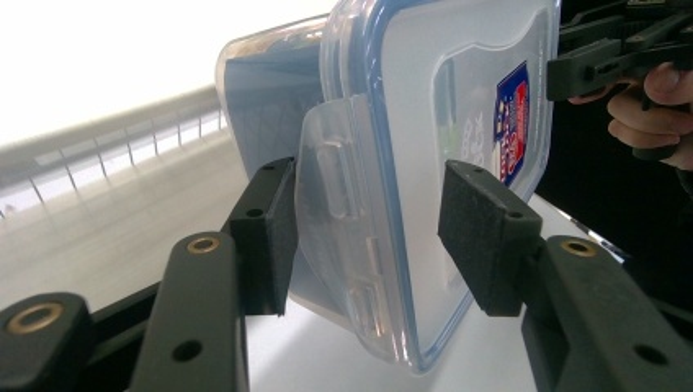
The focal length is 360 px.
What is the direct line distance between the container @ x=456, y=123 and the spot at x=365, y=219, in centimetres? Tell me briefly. Taking depth into account, the container @ x=456, y=123 and the spot at x=365, y=219 are 7.3 centimetres apart.
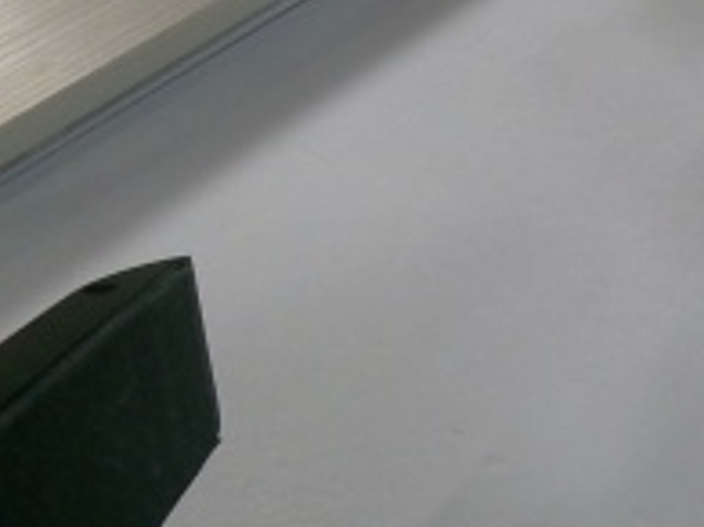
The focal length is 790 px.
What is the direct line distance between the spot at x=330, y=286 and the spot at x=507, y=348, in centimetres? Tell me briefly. Taking depth into account, the spot at x=330, y=286 and the spot at x=507, y=348 are 4.3 centimetres apart.
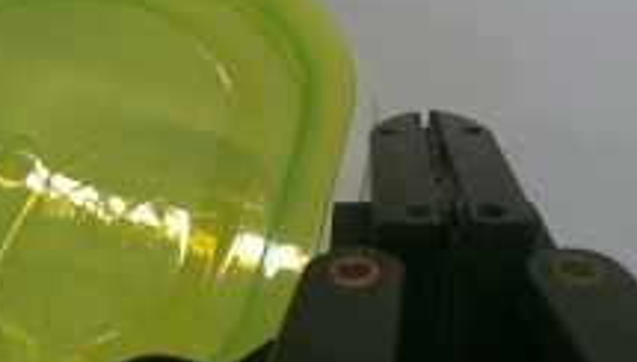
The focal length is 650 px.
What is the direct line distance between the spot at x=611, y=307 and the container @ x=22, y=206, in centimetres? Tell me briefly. Taking depth into account, the spot at x=611, y=307 and the container @ x=22, y=206 are 13.7 centimetres apart.
